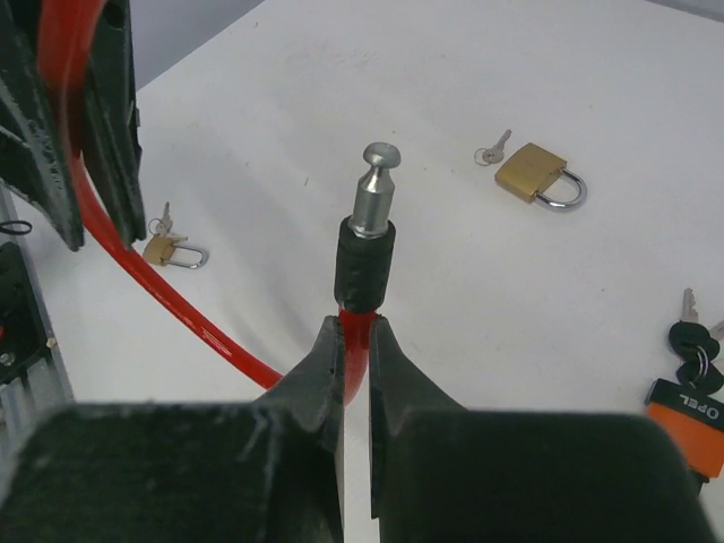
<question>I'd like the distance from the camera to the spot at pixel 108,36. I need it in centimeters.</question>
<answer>15.6</answer>
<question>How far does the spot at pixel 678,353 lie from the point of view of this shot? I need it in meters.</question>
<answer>0.290</answer>
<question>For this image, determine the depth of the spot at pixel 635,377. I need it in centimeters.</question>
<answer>29.4</answer>
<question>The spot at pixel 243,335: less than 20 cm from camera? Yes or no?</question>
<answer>No</answer>
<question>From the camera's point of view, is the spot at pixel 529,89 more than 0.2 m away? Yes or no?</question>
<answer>Yes</answer>
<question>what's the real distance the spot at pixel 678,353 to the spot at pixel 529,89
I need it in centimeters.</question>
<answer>28.9</answer>
